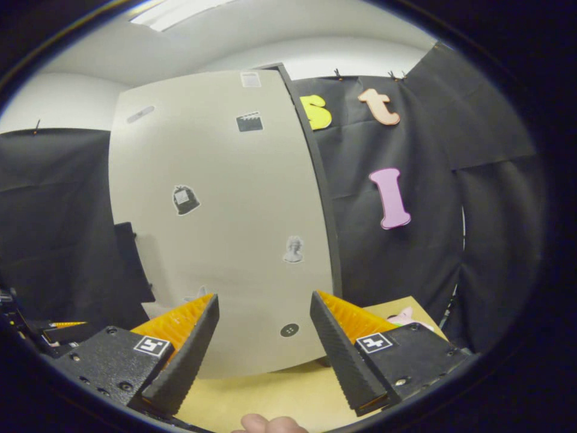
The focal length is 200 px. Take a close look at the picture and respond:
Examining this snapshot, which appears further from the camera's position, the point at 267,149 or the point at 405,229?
the point at 405,229

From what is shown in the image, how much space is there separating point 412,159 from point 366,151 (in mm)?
278

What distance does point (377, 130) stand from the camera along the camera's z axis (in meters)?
0.93

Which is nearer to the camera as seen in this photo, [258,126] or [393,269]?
[258,126]

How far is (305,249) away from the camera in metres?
0.36

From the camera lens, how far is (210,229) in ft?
0.95

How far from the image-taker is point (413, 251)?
0.84m

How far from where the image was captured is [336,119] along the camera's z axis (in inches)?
38.61

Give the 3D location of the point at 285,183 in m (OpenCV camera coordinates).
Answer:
(-0.004, -0.067, 0.343)

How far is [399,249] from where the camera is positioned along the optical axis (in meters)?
0.85

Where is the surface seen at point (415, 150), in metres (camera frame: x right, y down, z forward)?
(0.735, -0.416, 0.862)

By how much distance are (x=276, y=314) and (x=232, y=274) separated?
0.14 metres

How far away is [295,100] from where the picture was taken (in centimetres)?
36.3

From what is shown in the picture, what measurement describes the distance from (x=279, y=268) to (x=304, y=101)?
3.670 ft

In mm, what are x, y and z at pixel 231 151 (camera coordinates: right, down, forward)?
(-94, -127, 305)

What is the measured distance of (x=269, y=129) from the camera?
33.5cm

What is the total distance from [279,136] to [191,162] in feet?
0.56

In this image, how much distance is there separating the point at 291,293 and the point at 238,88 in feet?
1.61

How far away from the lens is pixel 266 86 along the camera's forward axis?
341mm

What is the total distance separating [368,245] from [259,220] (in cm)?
73.2
